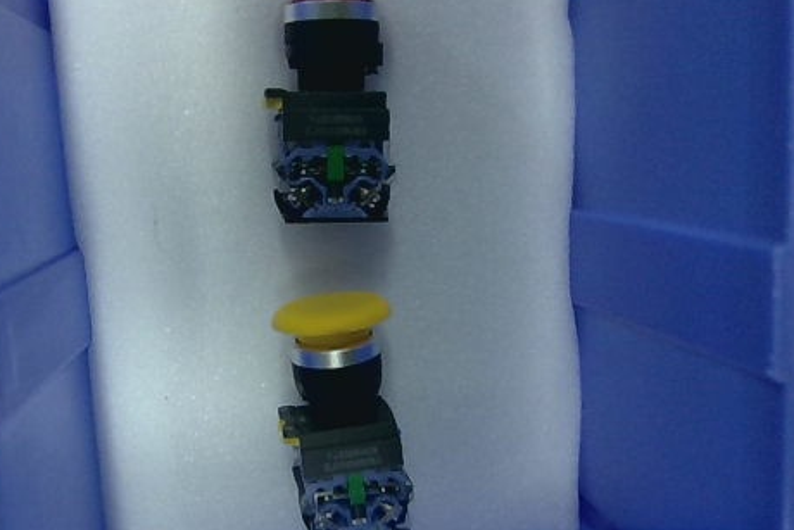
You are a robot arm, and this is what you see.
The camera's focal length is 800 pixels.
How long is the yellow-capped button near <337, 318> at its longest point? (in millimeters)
35 mm

